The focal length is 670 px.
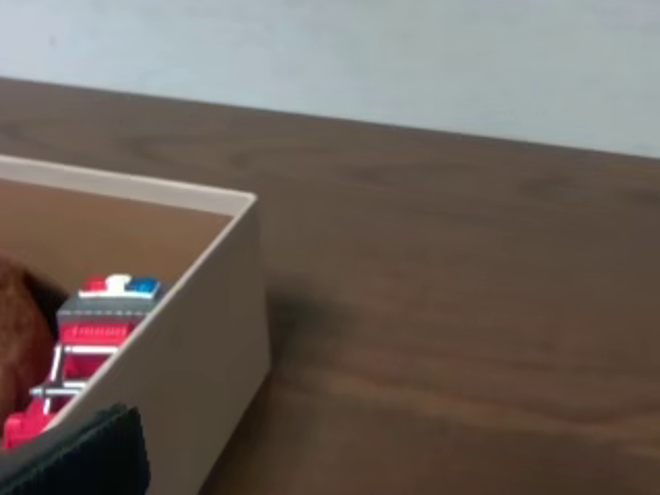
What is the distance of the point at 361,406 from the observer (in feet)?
1.091

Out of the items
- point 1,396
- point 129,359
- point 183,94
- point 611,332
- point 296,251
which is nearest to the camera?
point 129,359

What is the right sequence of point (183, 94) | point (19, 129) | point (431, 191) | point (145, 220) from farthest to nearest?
point (183, 94), point (19, 129), point (431, 191), point (145, 220)

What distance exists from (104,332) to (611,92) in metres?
0.441

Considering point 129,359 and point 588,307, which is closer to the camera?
point 129,359

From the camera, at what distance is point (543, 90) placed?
549mm

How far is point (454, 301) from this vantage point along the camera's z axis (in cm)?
39.7

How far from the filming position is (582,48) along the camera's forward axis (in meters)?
0.521

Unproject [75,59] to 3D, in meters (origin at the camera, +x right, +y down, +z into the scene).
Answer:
(-0.234, -0.178, 0.676)

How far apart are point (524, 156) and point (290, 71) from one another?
223 millimetres

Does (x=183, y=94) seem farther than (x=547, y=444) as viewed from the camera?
Yes

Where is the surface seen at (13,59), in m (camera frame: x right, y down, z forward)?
(-0.296, -0.181, 0.697)

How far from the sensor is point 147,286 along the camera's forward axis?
0.981 ft

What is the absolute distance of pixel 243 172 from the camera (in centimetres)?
53.5

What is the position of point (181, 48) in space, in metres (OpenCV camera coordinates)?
(-0.131, -0.181, 0.636)

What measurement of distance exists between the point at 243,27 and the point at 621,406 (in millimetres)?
452

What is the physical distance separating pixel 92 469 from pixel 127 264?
252 millimetres

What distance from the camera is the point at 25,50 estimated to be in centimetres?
68.7

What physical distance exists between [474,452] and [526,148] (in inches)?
13.45

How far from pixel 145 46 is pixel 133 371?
1.592ft

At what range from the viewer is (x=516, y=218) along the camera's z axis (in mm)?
473

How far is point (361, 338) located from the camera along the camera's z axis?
0.375 m

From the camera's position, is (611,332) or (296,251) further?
(296,251)
